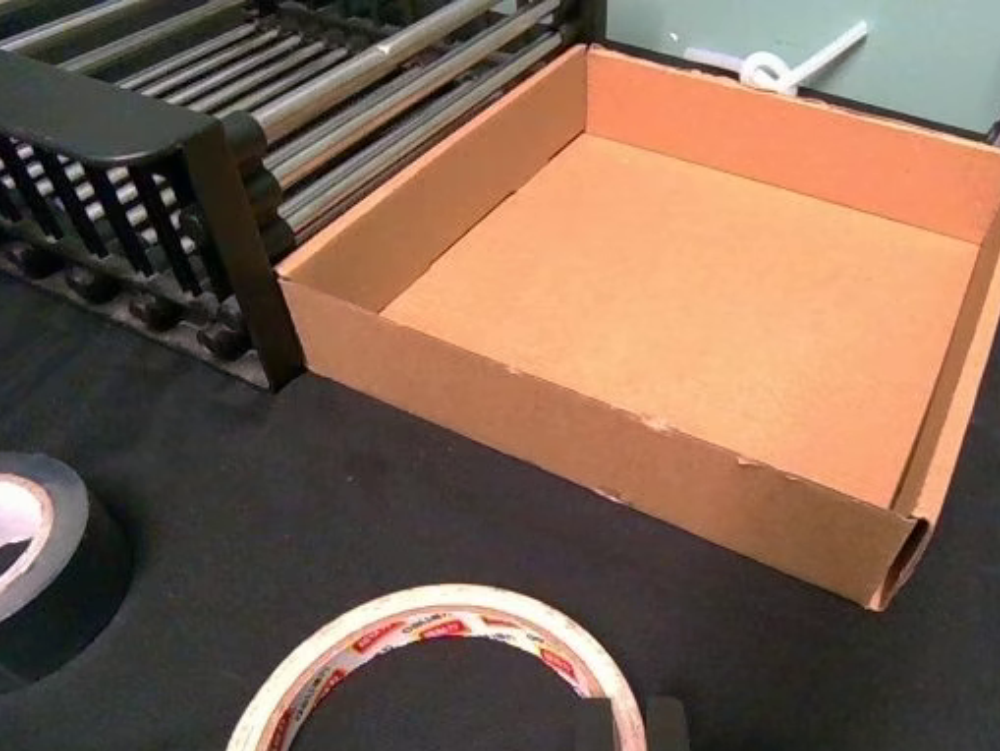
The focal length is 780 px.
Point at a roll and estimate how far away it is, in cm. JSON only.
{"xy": [50, 555], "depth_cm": 18.3}
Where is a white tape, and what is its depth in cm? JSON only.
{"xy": [446, 610], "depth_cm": 19.4}
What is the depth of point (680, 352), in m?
0.27
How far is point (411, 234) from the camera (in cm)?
28.2
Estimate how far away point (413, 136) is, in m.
0.28
